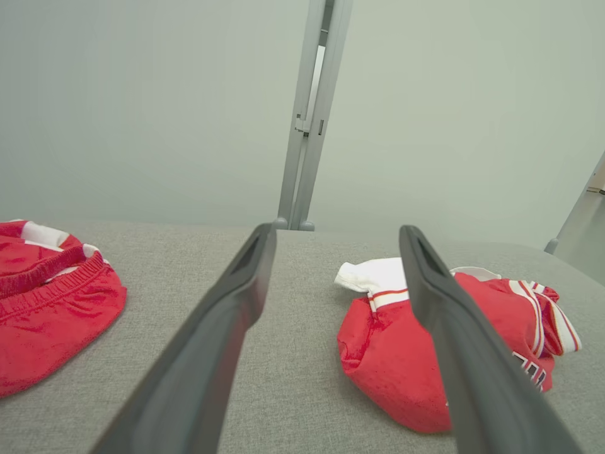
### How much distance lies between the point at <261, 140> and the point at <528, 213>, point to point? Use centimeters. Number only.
89.4

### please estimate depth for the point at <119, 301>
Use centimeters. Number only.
28.4

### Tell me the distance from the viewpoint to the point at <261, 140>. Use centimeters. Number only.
70.3

